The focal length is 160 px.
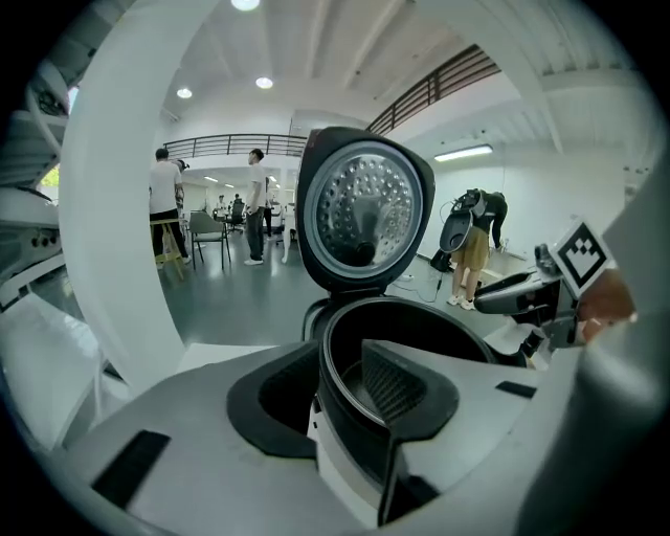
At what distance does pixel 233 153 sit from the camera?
394.9cm

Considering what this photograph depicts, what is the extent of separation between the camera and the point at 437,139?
2.108 metres

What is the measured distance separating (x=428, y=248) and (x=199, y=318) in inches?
162.76

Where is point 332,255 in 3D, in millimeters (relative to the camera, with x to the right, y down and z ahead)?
(-10, -17, 259)

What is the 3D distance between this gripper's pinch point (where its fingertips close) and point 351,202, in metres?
0.194

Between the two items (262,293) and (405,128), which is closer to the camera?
(262,293)

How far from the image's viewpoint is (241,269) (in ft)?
6.722

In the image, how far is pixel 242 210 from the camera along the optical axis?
420.5 centimetres

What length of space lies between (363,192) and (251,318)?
1400 millimetres

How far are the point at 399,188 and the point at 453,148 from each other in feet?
11.514

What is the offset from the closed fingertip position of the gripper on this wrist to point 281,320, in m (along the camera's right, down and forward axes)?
(-0.506, 0.420, 1.169)

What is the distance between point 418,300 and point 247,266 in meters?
2.382

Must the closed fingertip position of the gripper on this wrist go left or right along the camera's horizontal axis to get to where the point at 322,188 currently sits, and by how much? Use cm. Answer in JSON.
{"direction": "left", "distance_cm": 3.0}

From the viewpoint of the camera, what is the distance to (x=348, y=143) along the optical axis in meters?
0.181

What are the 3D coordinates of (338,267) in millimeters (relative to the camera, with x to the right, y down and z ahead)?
(0, 2, 269)

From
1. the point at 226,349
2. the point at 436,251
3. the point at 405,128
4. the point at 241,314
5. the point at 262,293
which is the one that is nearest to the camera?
the point at 226,349

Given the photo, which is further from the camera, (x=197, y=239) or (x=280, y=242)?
(x=280, y=242)

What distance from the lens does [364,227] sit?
0.261 metres

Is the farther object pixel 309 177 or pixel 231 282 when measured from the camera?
pixel 231 282

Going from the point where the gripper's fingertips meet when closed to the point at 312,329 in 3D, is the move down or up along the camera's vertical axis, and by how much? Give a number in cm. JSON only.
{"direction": "down", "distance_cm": 3.7}

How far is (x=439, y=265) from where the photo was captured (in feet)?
9.554

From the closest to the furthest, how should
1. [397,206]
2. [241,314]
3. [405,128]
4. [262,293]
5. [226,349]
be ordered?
[397,206] < [226,349] < [241,314] < [262,293] < [405,128]

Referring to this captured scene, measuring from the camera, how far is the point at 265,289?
1.690 meters

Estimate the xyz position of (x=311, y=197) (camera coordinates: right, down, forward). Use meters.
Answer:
(-0.036, -0.092, 0.199)

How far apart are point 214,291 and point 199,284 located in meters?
0.301

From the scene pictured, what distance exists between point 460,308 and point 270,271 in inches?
100.31

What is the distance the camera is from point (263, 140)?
162.31 inches
